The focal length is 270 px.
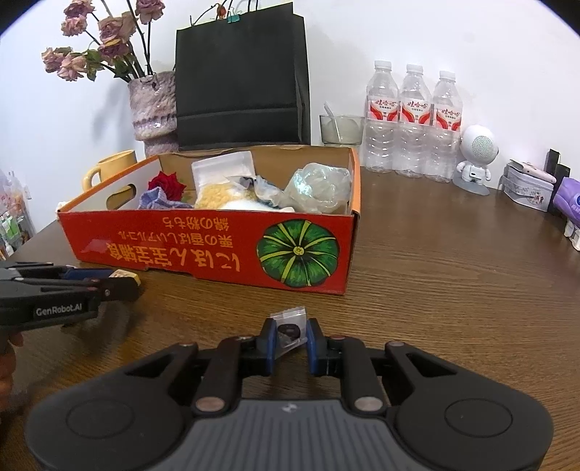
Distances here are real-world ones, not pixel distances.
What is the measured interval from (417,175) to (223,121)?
1.271 feet

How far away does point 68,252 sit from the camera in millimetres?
289

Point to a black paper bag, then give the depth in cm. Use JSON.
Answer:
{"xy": [241, 80], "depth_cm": 39.4}

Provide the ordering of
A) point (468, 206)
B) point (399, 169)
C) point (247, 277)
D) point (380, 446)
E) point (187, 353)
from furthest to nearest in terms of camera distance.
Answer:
point (399, 169), point (468, 206), point (247, 277), point (187, 353), point (380, 446)

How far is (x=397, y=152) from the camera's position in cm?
46.5

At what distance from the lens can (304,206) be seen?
283 millimetres

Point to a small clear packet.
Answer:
(289, 326)

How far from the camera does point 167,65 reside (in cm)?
49.0

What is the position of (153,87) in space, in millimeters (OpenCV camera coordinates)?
(-288, -361, 424)

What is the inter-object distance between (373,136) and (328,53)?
200 millimetres

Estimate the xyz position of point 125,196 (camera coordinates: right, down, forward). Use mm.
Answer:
(-249, -97, 343)

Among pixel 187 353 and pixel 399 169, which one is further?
pixel 399 169

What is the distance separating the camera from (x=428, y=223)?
315 millimetres

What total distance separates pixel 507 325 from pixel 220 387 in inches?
8.97

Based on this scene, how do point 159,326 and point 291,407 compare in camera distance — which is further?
point 159,326

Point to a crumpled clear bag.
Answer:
[319,188]

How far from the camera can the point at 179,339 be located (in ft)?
0.583

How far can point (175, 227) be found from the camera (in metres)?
0.199

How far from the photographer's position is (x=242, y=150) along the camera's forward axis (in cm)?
37.3

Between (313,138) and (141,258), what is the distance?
439 mm
